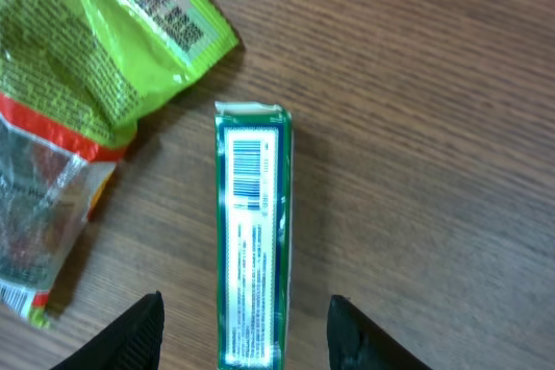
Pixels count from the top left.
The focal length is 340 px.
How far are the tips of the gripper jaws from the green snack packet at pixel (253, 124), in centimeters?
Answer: 5.5 centimeters.
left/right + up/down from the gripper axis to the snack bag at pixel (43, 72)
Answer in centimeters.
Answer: 7.0 centimeters to the left, 5.9 centimeters up.
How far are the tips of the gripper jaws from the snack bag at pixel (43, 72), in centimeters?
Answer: 10.5 centimeters.
